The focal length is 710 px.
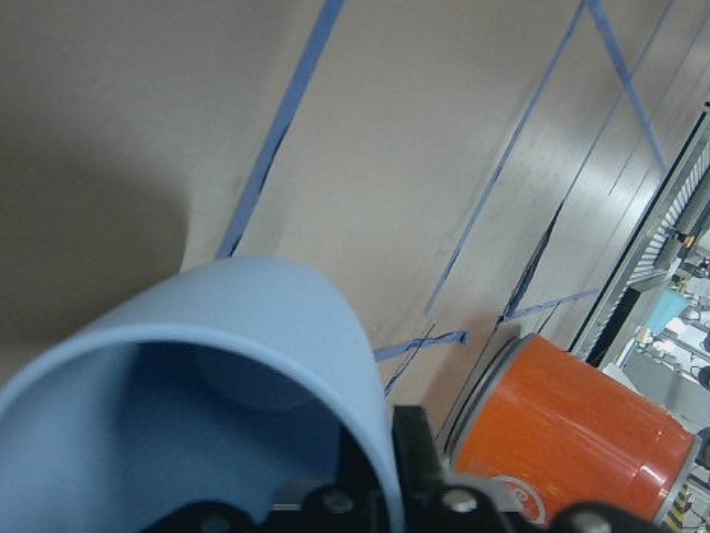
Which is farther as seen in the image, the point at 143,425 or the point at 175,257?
the point at 175,257

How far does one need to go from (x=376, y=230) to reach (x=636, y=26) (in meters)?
0.341

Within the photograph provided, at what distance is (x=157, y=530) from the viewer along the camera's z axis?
103 mm

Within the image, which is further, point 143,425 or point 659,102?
point 659,102

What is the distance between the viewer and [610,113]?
0.629 metres

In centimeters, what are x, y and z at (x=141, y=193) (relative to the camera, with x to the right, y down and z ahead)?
(-5.8, -2.0, 19.2)

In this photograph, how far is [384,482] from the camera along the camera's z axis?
0.119 meters

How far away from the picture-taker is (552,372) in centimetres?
73.6

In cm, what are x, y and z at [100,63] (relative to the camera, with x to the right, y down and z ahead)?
(-5.8, -4.6, 16.0)

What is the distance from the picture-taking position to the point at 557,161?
558 millimetres

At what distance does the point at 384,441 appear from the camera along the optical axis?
5.06 inches

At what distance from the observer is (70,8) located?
0.147 m

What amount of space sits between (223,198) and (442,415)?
498mm

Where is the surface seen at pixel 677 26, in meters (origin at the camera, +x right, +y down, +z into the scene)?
(0.305, -0.227, 0.680)

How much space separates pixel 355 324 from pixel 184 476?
59mm

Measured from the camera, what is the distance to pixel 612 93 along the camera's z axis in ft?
1.941

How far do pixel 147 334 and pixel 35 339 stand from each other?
0.089 m

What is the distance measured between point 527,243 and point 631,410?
0.229m

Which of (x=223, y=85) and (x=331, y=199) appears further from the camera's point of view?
(x=331, y=199)

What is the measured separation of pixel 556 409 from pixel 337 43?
1.836ft

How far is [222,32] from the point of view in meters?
0.188

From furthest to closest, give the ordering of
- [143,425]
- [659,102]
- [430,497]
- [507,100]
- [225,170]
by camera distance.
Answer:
[659,102] → [507,100] → [225,170] → [143,425] → [430,497]

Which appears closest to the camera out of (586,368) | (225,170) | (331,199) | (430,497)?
(430,497)
